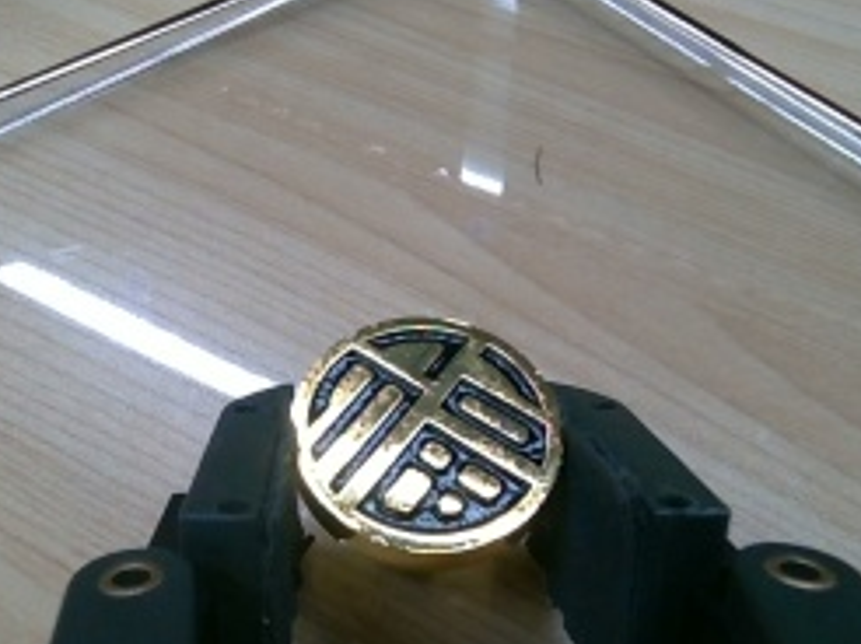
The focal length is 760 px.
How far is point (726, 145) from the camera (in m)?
0.16
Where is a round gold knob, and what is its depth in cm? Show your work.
Pixel: (421, 404)
Endpoints: (295, 437), (558, 437)
Span in the image = 558 − 295 = 263 px
Real span ≈ 2.9 cm
Depth = focal length × real span / span in the image = 760 × 2.9 / 263 = 8.4 cm
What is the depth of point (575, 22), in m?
0.19
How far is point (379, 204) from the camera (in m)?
0.15
